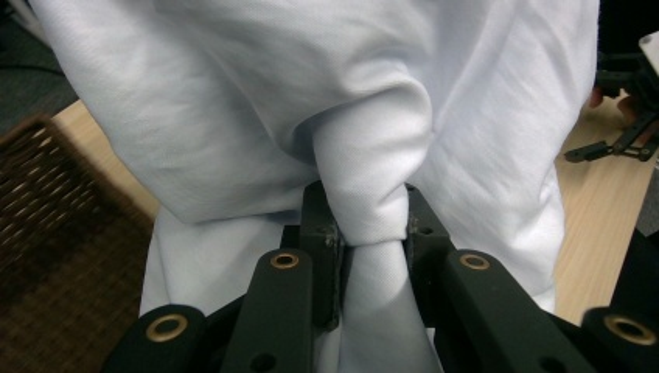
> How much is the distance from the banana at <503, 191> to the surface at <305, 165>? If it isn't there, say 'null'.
null
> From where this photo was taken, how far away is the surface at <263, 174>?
10.2 cm
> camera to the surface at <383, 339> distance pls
7.3 cm
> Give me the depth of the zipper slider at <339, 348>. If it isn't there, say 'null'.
null
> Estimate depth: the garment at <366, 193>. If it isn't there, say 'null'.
7.8 cm
